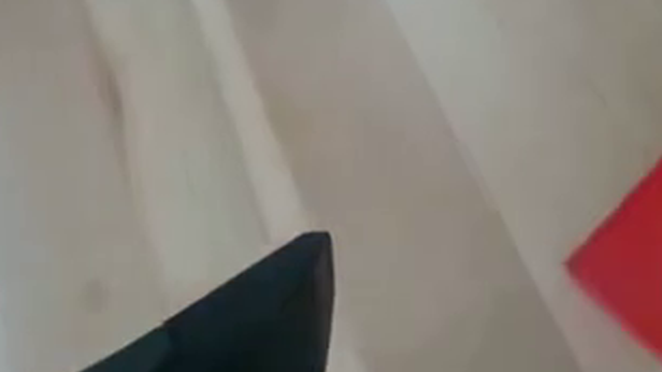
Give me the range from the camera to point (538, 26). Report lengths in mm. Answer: 189
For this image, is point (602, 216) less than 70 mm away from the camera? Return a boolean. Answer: False
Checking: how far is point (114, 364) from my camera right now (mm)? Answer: 70
